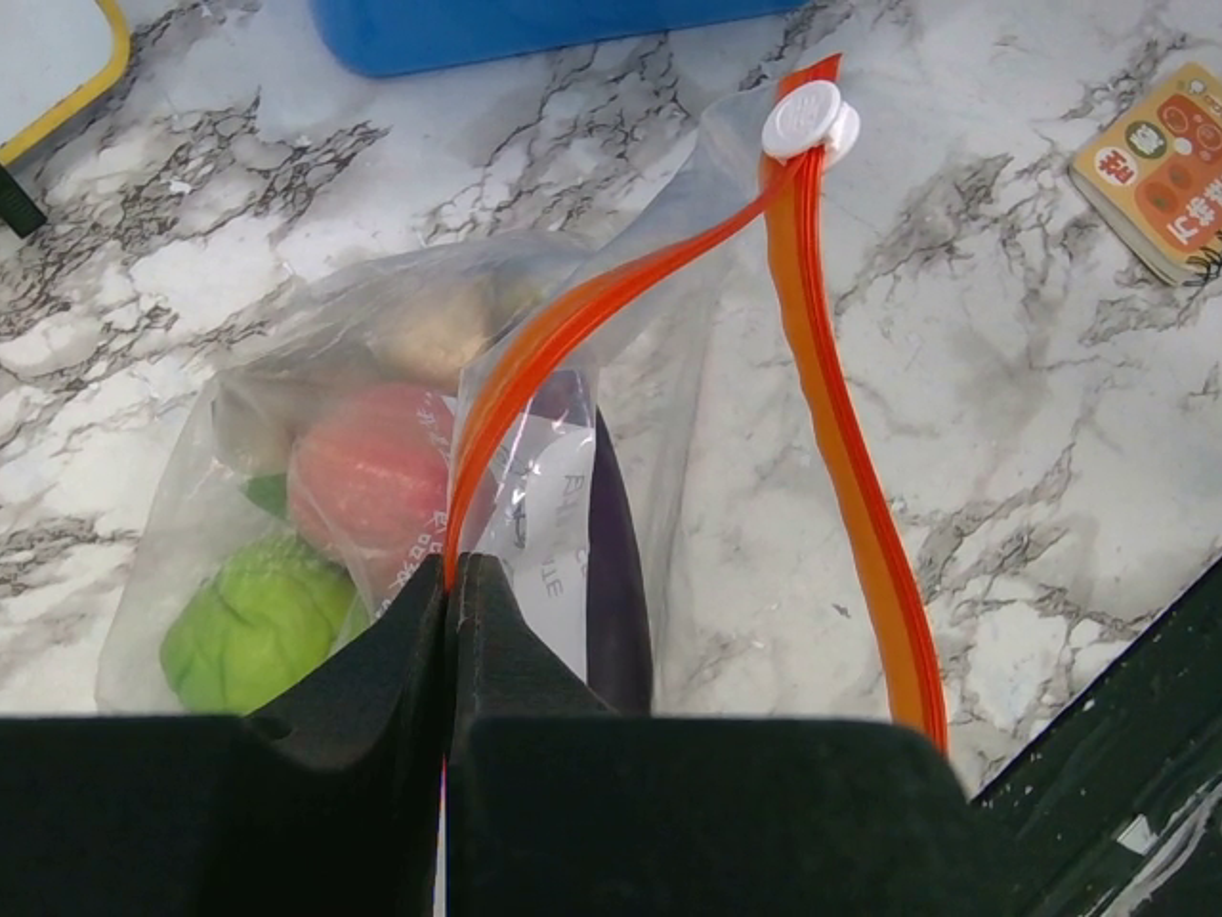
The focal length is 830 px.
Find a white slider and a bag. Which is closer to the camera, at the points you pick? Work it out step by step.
White slider: pixel (808, 125), depth: about 14.9 cm
Bag: pixel (348, 344), depth: about 33.2 cm
Depths: 14.9 < 33.2
Closer to the camera: white slider
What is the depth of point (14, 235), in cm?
32.8
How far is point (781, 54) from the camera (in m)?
0.399
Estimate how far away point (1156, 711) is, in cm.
35.5
